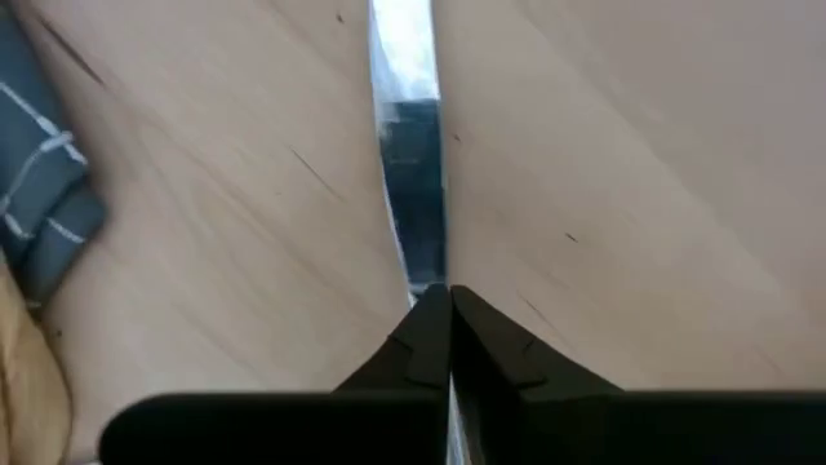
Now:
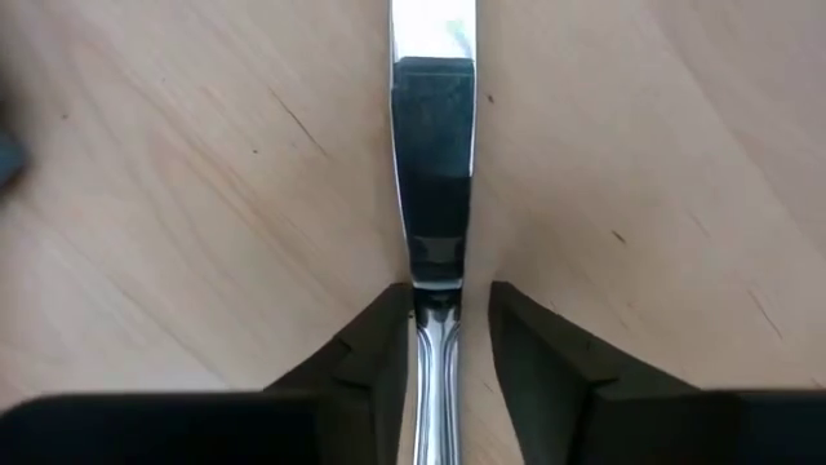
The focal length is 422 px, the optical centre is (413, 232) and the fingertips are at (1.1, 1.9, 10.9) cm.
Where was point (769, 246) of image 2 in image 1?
[694, 239]
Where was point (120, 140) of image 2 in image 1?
[176, 193]
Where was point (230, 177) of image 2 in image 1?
[261, 216]
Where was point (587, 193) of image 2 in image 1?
[540, 204]
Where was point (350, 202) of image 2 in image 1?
[355, 228]
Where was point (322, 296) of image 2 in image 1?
[339, 306]
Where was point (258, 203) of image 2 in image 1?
[284, 235]
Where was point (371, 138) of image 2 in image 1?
[366, 177]
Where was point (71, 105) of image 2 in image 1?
[140, 171]
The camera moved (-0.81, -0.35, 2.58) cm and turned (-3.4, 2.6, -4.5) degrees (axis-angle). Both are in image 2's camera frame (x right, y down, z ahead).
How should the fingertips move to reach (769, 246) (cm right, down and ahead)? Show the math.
Match in image 1: (694, 239)
Lens distortion: small
Corrected for the turn = (694, 239) rotated by (3.4, -2.6, 4.5) degrees = (667, 235)
Parallax in x = 667 - 769 = -102 px
Pixels from centre = 667 - 413 = 254 px
Depth = (focal length * move right - pixels from centre * move ahead) / parallax = (422 * (-0.81) - 254 * 2.58) / (-102) = (-341.82 - 655.32) / (-102) = -997.14 / (-102) = 9.8 cm
Right of the camera ~ 8.4 cm
Down from the camera ~ 0.3 cm
Offset = (right, down, depth) - fingertips = (8.4, 0.3, 9.8) - (1.1, 1.9, 10.9) = (7.3, -1.6, -1.1) cm
Would the fingertips close on that exact spot? no
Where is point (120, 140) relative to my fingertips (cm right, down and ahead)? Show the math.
Match in image 1: (176, 193)
Lens distortion: small
Corrected for the turn = (176, 193) rotated by (3.4, -2.6, 4.5) degrees = (153, 146)
Parallax in x = 153 - 120 = 33 px
Pixels from centre = 153 - 413 = -260 px
Depth = (focal length * move right - pixels from centre * move ahead) / parallax = (422 * (-0.81) - (-260) * 2.58) / 33 = (-341.82 - (-670.8)) / 33 = 328.98 / 33 = 10.0 cm
Right of the camera = (x - centre x) * depth / focal length = (120 - 413) * 10.0 / 422 = -6.9 cm
Down from the camera = (y - centre y) * depth / focal length = (140 - 232) * 10.0 / 422 = -2.2 cm
Offset = (right, down, depth) - fingertips = (-6.9, -2.2, 10.0) - (1.1, 1.9, 10.9) = (-8.0, -4.1, -0.9) cm
Would the fingertips close on that exact spot? no
